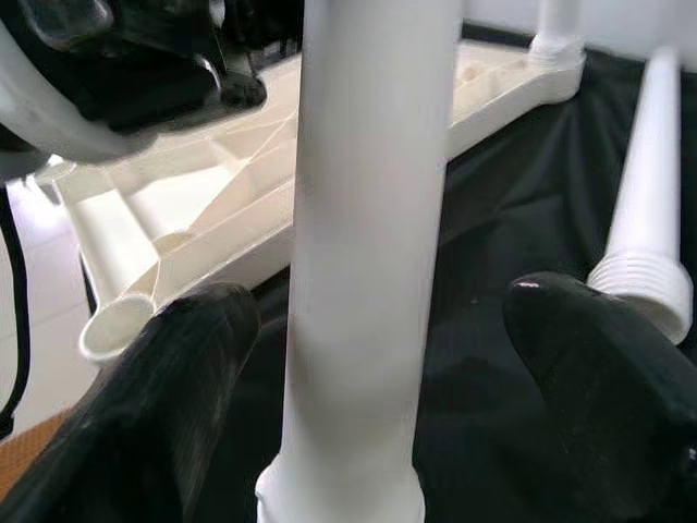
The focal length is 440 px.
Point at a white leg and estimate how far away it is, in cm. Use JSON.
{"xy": [378, 57], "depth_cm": 8.9}
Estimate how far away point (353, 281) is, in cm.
9.4
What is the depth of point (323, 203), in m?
0.10
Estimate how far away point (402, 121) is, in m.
0.09
